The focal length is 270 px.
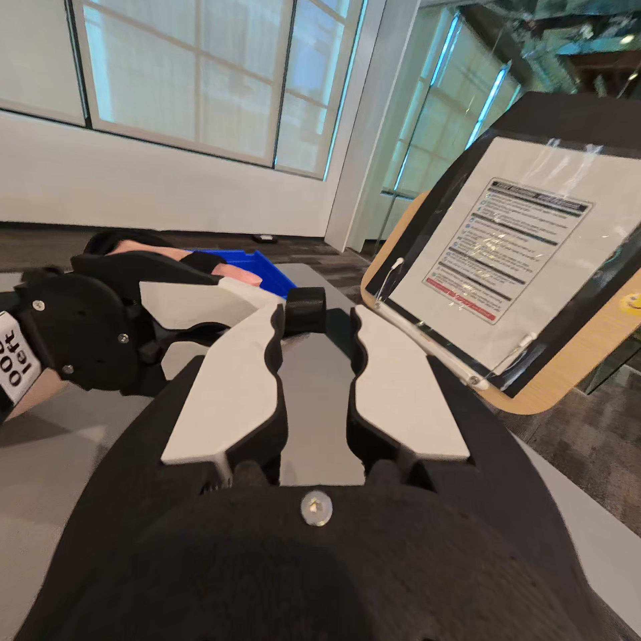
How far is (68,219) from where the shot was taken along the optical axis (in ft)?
7.03

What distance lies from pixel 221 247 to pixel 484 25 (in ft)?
14.19

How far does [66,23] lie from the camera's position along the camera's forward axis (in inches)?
66.89

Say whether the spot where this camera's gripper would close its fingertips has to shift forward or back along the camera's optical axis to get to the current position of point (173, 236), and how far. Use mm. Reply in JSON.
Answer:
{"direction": "forward", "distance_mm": 2470}

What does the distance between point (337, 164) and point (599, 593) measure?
12.288 ft

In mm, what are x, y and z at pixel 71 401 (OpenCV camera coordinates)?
(-317, 103, 343)

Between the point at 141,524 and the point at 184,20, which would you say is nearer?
the point at 141,524

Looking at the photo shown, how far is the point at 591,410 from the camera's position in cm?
194.2

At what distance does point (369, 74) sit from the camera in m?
2.89

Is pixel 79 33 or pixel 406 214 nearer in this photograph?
pixel 406 214

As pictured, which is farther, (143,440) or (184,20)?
(184,20)

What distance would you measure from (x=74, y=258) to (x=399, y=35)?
3.76 m

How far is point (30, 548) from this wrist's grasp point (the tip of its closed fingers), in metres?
0.33

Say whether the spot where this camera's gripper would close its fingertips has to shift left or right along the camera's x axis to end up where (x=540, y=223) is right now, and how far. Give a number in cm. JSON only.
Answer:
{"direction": "right", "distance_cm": 28.9}

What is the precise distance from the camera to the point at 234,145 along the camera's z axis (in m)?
2.62

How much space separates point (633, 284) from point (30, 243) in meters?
2.91

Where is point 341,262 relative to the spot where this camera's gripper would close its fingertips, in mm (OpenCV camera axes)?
(255, -702, 3128)

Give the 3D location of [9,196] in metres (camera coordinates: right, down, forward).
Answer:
(-2.196, -0.876, 1.899)

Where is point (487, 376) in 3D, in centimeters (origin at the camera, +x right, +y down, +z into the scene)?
(22.7, 7.5, 36.4)

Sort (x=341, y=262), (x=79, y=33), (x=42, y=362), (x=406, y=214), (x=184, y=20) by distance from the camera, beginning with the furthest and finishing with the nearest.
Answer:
(x=341, y=262) > (x=184, y=20) > (x=79, y=33) > (x=406, y=214) > (x=42, y=362)

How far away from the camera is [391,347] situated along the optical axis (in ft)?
0.32

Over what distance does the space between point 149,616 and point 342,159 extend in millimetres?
3864

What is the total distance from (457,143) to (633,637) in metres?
5.69

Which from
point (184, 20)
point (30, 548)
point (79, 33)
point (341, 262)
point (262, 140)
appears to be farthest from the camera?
point (341, 262)

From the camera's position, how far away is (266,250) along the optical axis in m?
2.98

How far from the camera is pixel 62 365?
0.16 m

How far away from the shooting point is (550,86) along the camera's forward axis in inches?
158.32
